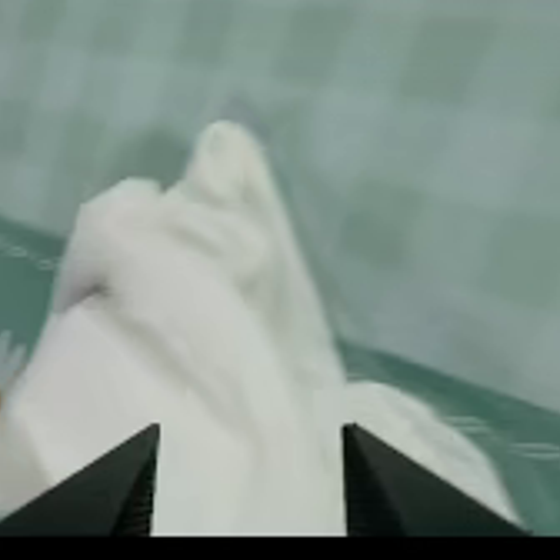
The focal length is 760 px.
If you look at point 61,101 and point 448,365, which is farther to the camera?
point 61,101

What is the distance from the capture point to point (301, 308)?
40.2 centimetres

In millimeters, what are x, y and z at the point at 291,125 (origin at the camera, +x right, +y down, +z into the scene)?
(6, -84, 417)

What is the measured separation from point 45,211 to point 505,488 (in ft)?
1.139

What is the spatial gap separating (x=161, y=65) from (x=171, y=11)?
0.105 feet

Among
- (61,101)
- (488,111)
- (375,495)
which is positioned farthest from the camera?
(61,101)

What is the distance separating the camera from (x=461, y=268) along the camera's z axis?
0.363 metres

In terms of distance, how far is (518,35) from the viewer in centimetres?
34.9

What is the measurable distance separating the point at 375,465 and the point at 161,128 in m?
0.343

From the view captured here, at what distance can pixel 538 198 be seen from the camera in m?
0.343

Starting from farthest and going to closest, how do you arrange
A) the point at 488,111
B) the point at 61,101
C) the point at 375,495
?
the point at 61,101 → the point at 488,111 → the point at 375,495

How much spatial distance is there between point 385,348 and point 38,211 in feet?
0.904

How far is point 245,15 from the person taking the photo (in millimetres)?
435

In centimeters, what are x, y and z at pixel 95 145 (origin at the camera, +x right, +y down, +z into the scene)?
(-12.2, -8.9, 49.9)

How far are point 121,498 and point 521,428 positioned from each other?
24.2 cm

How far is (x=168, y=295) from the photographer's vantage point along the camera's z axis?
37.7cm

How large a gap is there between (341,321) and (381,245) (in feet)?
0.148

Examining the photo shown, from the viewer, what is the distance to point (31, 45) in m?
0.539

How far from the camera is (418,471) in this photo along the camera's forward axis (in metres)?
0.164

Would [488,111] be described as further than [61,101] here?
No

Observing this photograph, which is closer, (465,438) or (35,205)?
(465,438)

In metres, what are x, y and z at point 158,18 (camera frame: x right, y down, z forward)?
(-0.075, -0.161, 0.472)

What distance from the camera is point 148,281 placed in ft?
1.247
